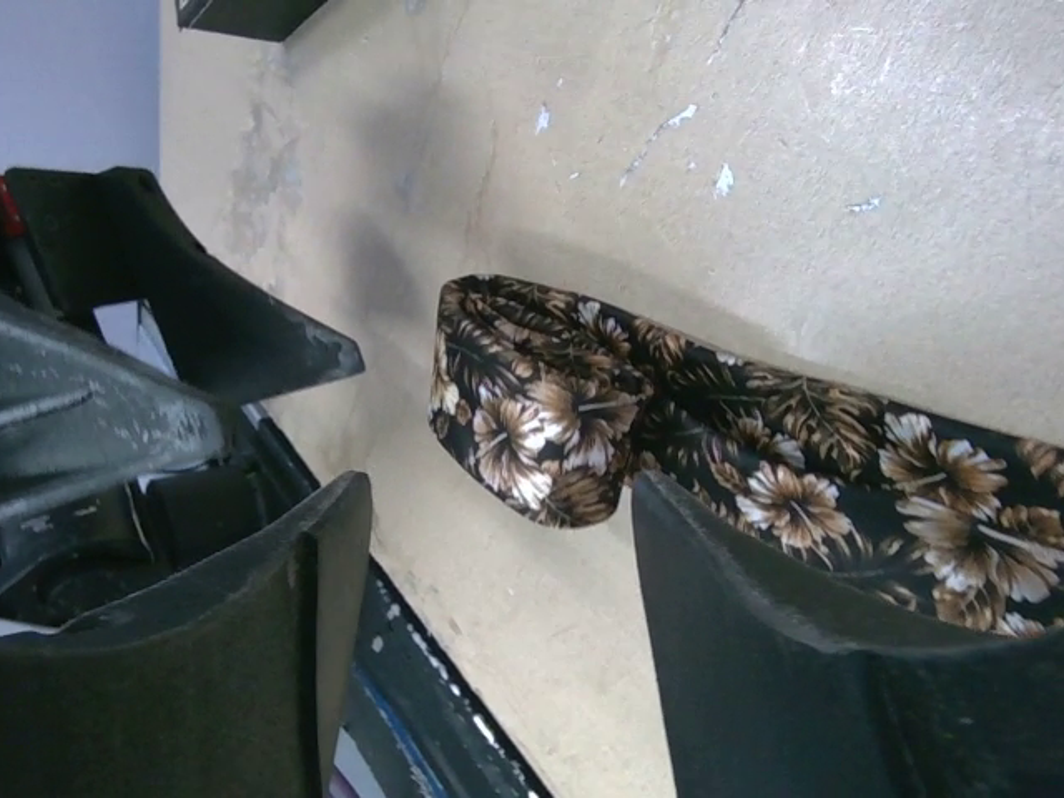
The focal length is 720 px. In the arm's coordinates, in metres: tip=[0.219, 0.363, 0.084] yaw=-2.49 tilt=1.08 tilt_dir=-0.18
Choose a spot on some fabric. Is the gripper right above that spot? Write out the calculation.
Fabric: at (1001, 532)
Going straight down, the gripper lands at: (680, 444)
Gap right in the picture ≈ 0.071 m
Gap up in the picture ≈ -0.006 m
Picture right, in the arm's axes = (cos(yaw), sin(yaw)) = (cos(-2.49), sin(-2.49)) = (-0.795, -0.606)
Picture up, in the arm's axes = (-sin(yaw), cos(yaw)) = (0.606, -0.795)
Move = gap right × picture right + gap up × picture up = 0.071 × (-0.795, -0.606) + (-0.006) × (0.606, -0.795) = (-0.060, -0.038) m
New position = tip + move = (0.219, 0.363) + (-0.060, -0.038) = (0.159, 0.325) m
Length of the move = √((-0.060)² + (-0.038)²) = 0.071 m
Lined up (within 0.02 m)? 0.071 ≥ 0.02, so no
